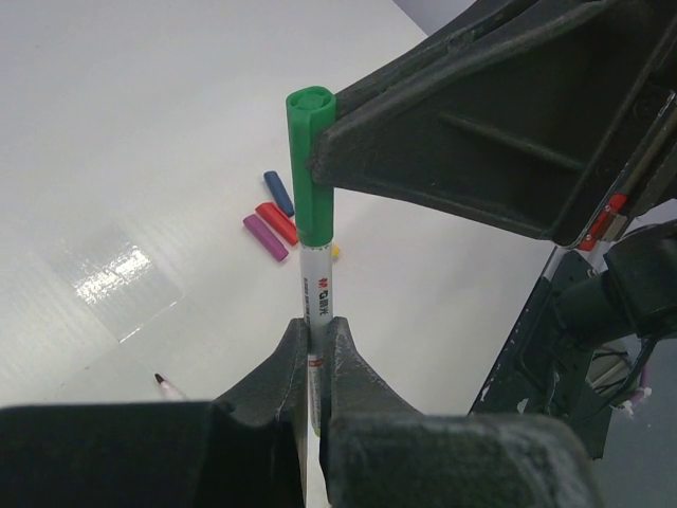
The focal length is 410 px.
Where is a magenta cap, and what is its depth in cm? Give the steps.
Location: (252, 222)
Opposite edges: (247, 217), (284, 257)
Size in the image = √((284 − 247)² + (257 − 217)²) = 54 px
Real size ≈ 4.2 cm
Depth = focal length × real size ÷ size in the image = 410 × 4.2 ÷ 54 = 31.9 cm
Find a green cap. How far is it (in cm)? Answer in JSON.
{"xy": [311, 106], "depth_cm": 9.6}
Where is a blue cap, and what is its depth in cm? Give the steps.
Location: (271, 177)
Opposite edges: (268, 172), (291, 216)
Size in the image = √((291 − 268)² + (216 − 172)²) = 50 px
Real size ≈ 4.2 cm
Depth = focal length × real size ÷ size in the image = 410 × 4.2 ÷ 50 = 34.4 cm
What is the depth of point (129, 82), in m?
0.333
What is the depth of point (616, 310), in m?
0.363
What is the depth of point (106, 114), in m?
0.311
